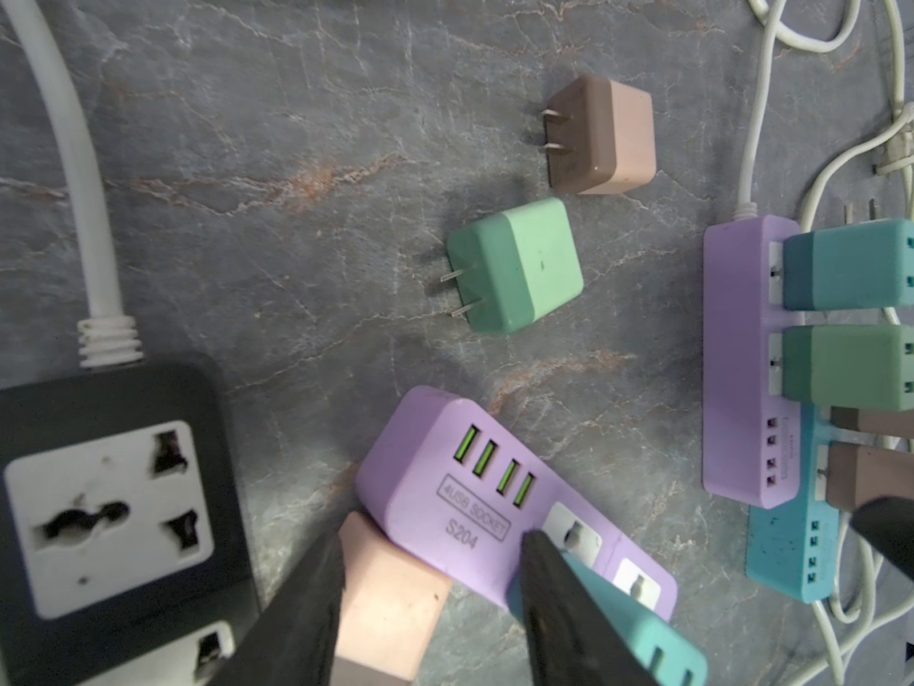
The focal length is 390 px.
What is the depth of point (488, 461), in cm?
13.8
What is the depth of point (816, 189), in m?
0.30
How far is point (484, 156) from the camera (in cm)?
17.0
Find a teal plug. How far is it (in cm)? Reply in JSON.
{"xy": [849, 267], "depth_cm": 20.2}
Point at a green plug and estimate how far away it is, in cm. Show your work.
Position in the image: (514, 253)
Edge pixels: (457, 286), (576, 252)
Apparent size = √((576 − 457)² + (286 − 252)²) = 124 px
Physical size ≈ 5.0 cm
Depth = focal length × physical size ÷ apparent size = 390 × 5.0 ÷ 124 = 15.7 cm
